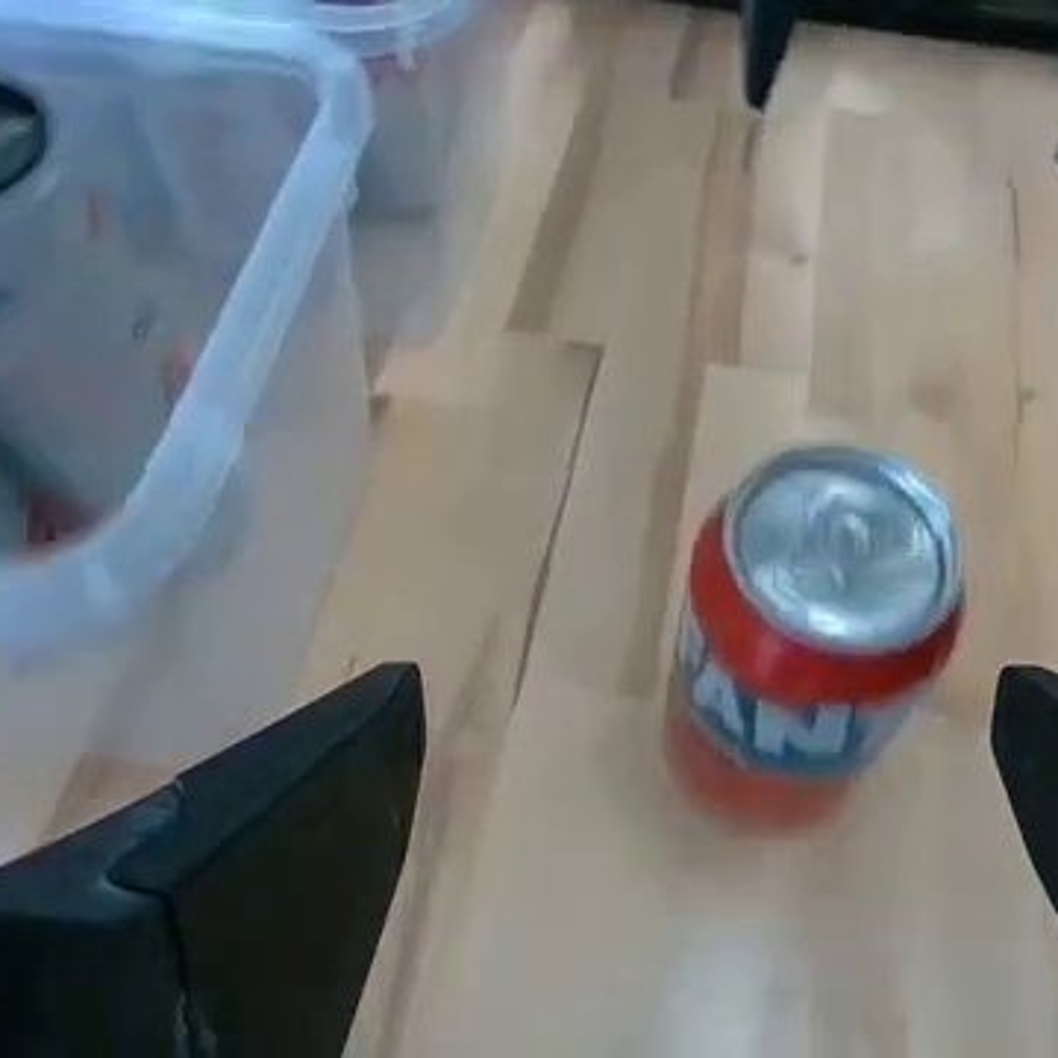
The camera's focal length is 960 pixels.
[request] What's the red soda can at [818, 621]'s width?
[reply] 0.062 metres
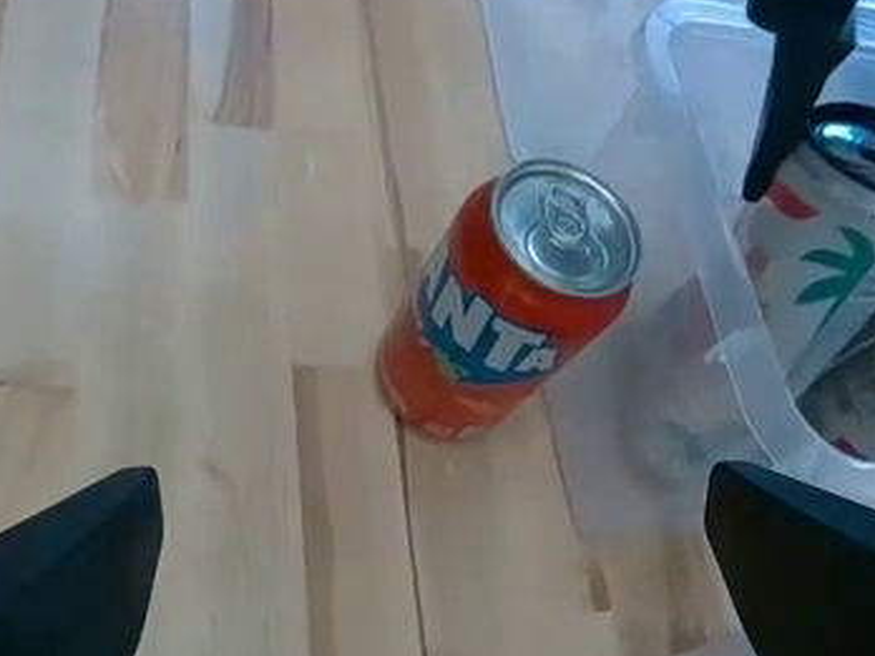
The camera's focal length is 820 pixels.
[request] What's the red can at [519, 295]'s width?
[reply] 0.059 metres
